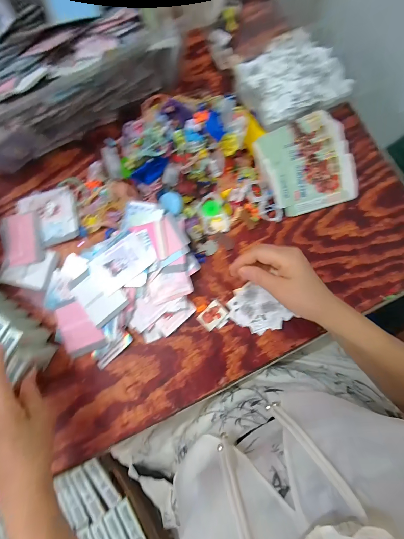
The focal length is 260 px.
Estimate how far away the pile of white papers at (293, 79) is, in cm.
46.0
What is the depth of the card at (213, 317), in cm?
40.7
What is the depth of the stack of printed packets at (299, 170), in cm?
42.6
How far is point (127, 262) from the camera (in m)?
0.398
